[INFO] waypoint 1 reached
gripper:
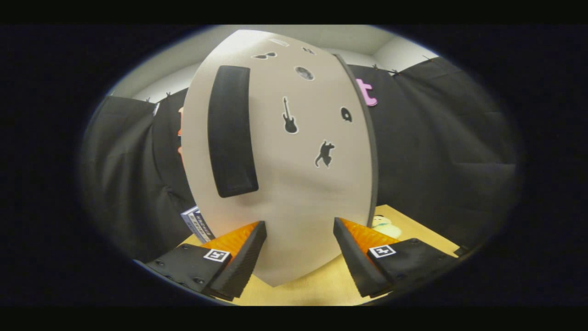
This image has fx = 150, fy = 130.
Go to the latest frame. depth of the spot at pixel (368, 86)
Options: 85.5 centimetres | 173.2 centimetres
85.5 centimetres
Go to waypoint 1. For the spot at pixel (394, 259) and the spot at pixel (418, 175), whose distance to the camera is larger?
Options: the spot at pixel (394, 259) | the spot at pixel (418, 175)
the spot at pixel (418, 175)
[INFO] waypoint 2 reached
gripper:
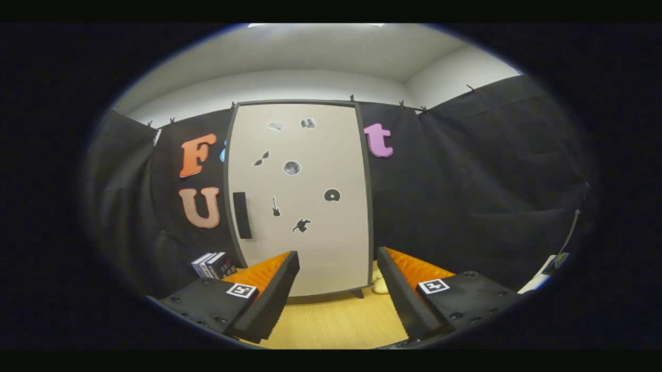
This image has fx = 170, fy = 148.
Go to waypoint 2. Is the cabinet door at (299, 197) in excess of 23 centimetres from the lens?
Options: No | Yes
Yes
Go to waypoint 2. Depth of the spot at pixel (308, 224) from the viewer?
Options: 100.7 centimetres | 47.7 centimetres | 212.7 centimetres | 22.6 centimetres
47.7 centimetres
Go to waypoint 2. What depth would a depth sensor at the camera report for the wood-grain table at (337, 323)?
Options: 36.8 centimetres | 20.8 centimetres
36.8 centimetres
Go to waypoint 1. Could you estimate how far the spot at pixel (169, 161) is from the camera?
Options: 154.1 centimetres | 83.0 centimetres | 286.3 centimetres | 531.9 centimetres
83.0 centimetres
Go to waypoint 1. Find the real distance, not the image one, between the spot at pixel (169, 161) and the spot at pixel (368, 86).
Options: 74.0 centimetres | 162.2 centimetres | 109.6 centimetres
162.2 centimetres
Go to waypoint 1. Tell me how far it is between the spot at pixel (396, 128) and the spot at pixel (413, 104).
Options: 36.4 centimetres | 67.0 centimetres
36.4 centimetres
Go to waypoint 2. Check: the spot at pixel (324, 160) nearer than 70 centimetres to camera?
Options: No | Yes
Yes
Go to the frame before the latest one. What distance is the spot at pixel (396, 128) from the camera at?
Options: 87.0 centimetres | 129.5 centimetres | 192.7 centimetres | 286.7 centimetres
87.0 centimetres
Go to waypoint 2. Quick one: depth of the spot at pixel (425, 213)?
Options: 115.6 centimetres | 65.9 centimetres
115.6 centimetres
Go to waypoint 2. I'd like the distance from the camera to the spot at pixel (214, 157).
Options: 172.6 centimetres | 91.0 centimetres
91.0 centimetres
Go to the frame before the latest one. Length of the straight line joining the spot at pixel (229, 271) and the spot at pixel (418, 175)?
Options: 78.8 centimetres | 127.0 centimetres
127.0 centimetres
